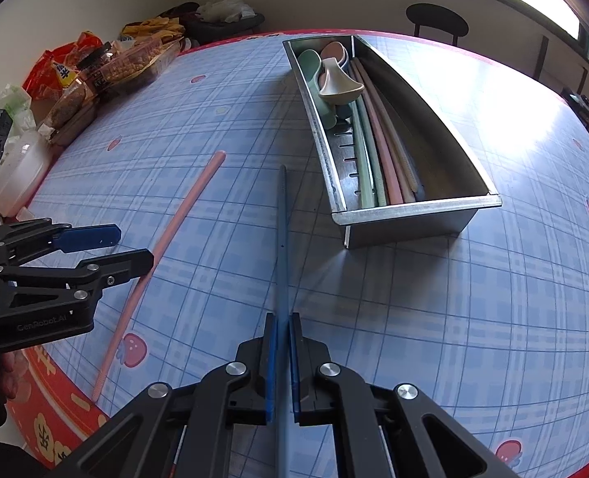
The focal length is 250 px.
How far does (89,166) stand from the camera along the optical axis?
0.262 meters

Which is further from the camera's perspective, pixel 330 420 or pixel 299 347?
pixel 299 347

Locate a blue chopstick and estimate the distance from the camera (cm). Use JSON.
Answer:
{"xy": [282, 237], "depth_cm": 15.6}

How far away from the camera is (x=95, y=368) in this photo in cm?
12.6

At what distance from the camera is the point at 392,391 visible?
6.6 centimetres

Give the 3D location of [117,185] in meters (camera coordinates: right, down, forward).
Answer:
(-0.188, -0.061, 0.218)

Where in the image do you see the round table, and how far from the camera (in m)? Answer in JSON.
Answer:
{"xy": [468, 311], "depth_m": 0.116}

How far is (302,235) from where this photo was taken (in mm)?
155

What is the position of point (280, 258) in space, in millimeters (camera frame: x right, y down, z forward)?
(-8, 11, 149)

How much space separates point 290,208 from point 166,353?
4.84 inches

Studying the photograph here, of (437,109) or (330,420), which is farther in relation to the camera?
(437,109)

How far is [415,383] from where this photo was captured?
104 mm

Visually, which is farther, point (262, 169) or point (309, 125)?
point (309, 125)

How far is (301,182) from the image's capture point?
0.176 m

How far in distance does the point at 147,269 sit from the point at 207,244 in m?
0.046

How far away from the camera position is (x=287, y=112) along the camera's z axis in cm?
22.4

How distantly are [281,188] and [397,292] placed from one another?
10.2cm

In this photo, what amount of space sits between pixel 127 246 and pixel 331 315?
0.166 meters

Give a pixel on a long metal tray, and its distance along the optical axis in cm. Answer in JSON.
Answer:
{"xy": [410, 225], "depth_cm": 12.5}

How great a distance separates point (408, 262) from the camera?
137mm
